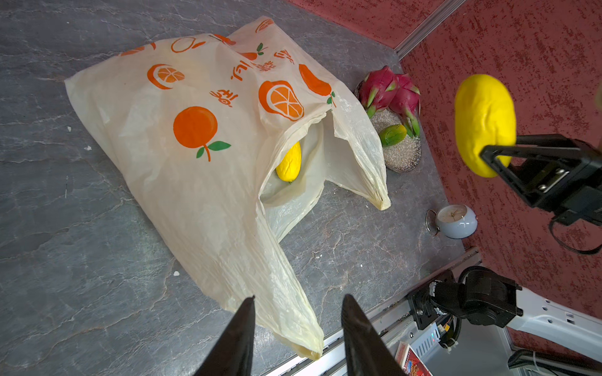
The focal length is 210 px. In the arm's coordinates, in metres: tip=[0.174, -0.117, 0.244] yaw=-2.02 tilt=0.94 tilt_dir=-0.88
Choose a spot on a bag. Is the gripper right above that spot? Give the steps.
Bag: at (195, 110)
Going straight down, the gripper lands at: (237, 289)
Error right in the image ≈ -0.056 m
Error up in the image ≈ 0.160 m
Image right, in the arm's axes = (cos(yaw), sin(yaw)) = (cos(-2.02), sin(-2.02)) = (-0.434, -0.901)
Image up, in the arm's axes = (-sin(yaw), cos(yaw)) = (0.901, -0.434)
Move = error right × image right + error up × image up = -0.056 × (-0.434, -0.901) + 0.160 × (0.901, -0.434) = (0.168, -0.019) m
Target = tip + move = (0.174, -0.117) + (0.168, -0.019) = (0.342, -0.136) m
Length of the move = √(0.168² + (-0.019)²) = 0.169 m
Lined up (within 0.02 m)? 0.169 ≥ 0.02, so no
